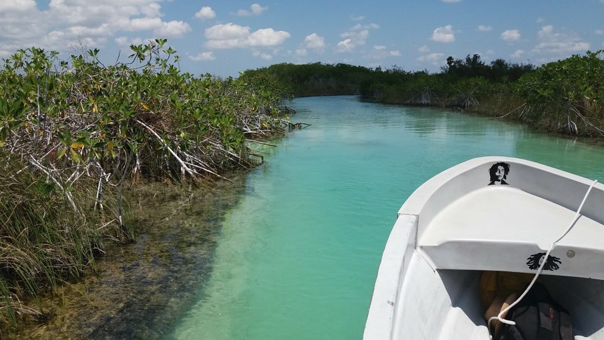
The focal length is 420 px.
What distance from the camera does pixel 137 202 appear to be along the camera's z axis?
5.61 meters

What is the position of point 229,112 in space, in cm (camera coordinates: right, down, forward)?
(-142, -113, 832)

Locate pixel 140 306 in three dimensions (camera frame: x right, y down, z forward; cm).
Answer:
(-125, 105, 328)

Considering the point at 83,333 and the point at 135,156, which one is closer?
the point at 83,333

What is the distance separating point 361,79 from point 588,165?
33.3m

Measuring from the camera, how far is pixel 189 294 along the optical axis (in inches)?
140

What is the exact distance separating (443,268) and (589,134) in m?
11.9

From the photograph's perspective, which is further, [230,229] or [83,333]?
[230,229]

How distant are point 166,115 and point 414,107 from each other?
22073 mm

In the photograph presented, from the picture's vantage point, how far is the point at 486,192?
3.74m

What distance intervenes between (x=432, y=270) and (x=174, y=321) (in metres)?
1.91

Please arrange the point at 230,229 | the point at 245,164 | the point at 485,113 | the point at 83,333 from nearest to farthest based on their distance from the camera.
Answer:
the point at 83,333
the point at 230,229
the point at 245,164
the point at 485,113

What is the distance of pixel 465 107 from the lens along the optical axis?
74.3 feet

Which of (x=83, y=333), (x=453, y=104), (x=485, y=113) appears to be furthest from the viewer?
(x=453, y=104)

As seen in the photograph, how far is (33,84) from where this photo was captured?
142 inches

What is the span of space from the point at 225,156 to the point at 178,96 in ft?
4.33

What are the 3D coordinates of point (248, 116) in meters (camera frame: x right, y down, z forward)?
(-1.31, -1.31, 10.38)

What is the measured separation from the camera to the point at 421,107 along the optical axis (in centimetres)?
2612

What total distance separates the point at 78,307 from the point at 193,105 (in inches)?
151

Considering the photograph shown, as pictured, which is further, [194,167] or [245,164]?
[245,164]

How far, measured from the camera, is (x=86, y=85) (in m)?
6.14

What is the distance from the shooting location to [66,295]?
328cm

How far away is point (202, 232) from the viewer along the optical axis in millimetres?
4906
